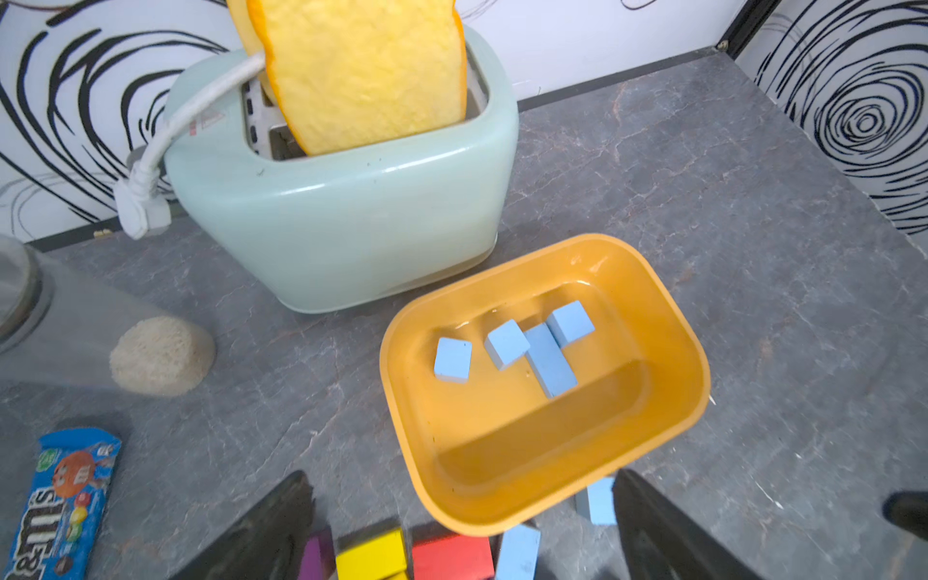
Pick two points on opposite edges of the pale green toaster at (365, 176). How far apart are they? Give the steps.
Physical span ≈ 20.4 cm
Edges: (194, 220), (518, 138)
Apparent span = √((518 - 194)² + (220 - 138)²) = 334 px
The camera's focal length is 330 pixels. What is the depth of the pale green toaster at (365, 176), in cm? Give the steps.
Distance = focal length × physical span / apparent span = 330 × 20.4 / 334 = 20.2 cm
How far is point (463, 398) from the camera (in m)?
0.298
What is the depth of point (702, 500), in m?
0.281
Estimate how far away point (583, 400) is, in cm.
30.2
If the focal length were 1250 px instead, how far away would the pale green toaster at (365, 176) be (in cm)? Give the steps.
Distance = focal length × physical span / apparent span = 1250 × 20.4 / 334 = 76.3 cm
